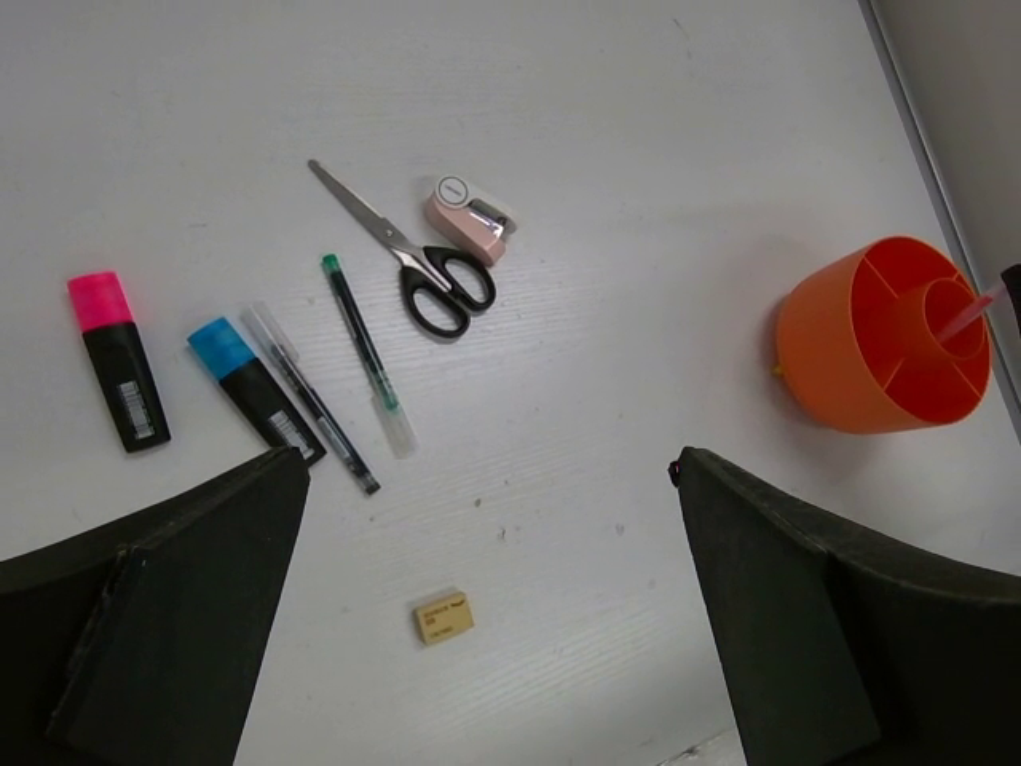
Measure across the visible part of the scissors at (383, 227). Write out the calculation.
Real size ≈ 13.6 cm
Opposite edges: (330, 174), (470, 314)
Apparent size = sqrt((470 - 330)^2 + (314 - 174)^2) = 198 px
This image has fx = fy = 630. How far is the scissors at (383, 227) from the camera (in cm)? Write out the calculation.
Depth = focal length * real size / apparent size = 630 * 13.6 / 198 = 43.3 cm
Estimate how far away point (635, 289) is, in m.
0.497
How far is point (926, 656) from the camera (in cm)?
6.1
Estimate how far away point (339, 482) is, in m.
0.391
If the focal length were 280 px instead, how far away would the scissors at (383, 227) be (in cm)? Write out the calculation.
Depth = focal length * real size / apparent size = 280 * 13.6 / 198 = 19.2 cm
